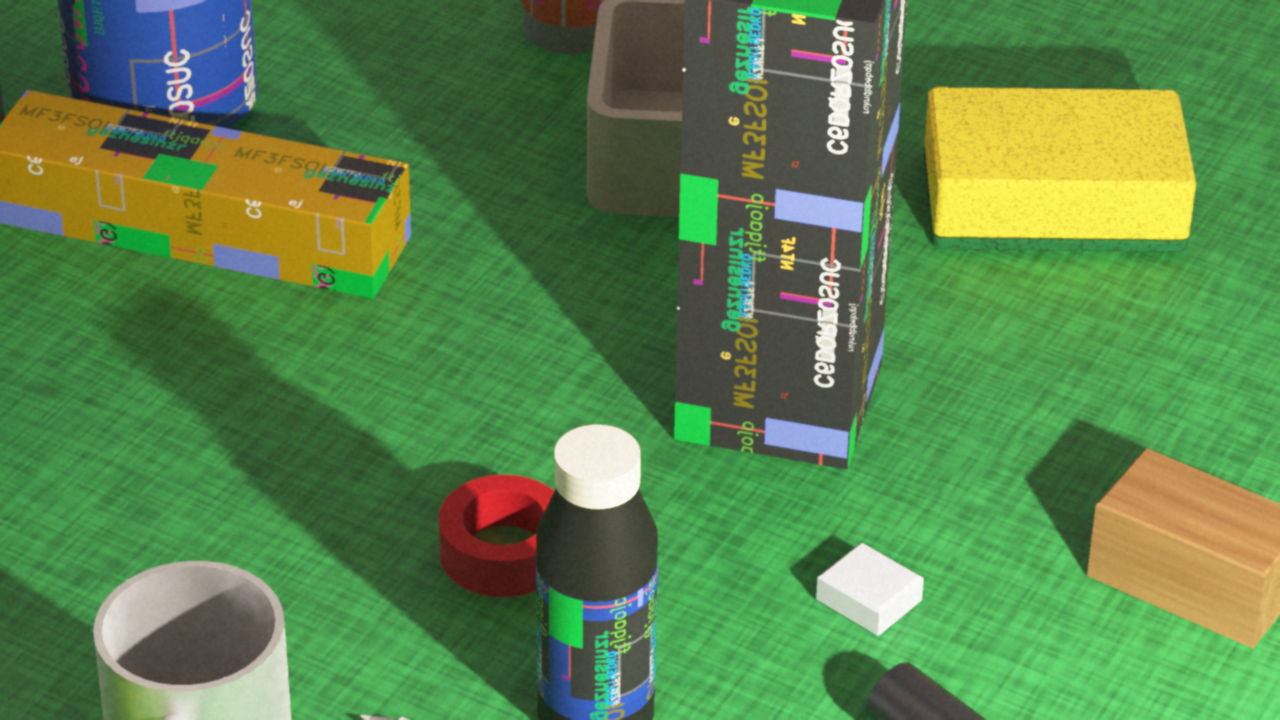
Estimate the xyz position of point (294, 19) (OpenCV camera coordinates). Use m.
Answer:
(-0.163, -0.160, 1.701)

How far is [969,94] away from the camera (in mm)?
1596

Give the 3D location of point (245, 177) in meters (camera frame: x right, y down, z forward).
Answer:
(-0.168, -0.078, 1.536)

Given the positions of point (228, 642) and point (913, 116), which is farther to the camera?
point (913, 116)

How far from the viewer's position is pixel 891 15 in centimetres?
135.5

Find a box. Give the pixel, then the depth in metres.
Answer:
(203, 193), 1.529 metres

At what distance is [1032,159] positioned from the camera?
155.8 cm

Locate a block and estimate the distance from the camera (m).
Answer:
(869, 589), 1.380 m

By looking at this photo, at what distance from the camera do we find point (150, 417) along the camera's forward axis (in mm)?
1475

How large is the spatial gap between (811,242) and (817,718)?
184mm

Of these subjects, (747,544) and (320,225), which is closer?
(747,544)

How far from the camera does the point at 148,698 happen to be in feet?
4.055

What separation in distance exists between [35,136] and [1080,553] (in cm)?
48.7

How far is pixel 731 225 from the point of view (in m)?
1.392

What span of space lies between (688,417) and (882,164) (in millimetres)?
136

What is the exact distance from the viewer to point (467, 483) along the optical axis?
1417 millimetres

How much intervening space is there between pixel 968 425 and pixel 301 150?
31.2 centimetres

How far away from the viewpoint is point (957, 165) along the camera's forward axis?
61.19 inches

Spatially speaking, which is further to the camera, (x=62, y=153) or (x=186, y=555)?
(x=62, y=153)
